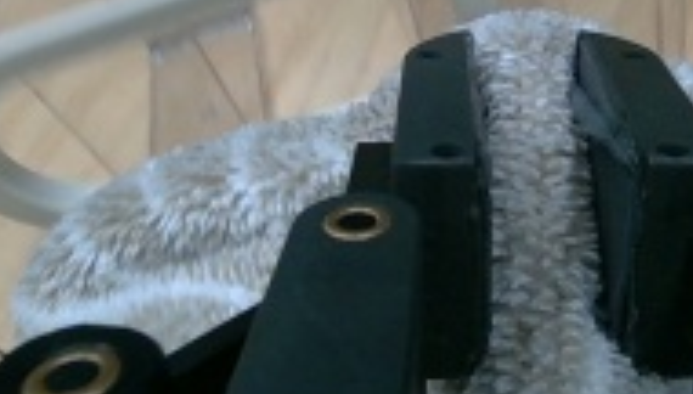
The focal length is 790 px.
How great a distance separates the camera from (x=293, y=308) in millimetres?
68

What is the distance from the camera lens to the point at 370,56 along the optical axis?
280mm

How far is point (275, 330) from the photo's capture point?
0.216 feet

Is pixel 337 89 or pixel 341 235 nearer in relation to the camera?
pixel 341 235

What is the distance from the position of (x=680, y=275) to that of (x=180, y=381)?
5.2cm

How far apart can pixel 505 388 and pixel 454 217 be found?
21mm

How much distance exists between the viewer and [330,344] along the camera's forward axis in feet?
0.210

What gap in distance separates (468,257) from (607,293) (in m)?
0.020

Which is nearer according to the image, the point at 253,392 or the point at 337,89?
the point at 253,392

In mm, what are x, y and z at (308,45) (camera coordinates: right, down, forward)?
(-13, -56, 293)

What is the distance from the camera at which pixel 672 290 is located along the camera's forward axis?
0.084 m

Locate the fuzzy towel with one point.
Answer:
[246, 231]

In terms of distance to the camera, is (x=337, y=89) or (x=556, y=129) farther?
(x=337, y=89)

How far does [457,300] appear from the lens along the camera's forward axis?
86 millimetres

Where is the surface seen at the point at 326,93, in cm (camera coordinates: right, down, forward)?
(-0.6, -3.6, 27.7)

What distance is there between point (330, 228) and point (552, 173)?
3.8cm

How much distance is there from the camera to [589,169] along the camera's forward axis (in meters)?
0.102

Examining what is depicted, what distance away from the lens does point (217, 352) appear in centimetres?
7.4
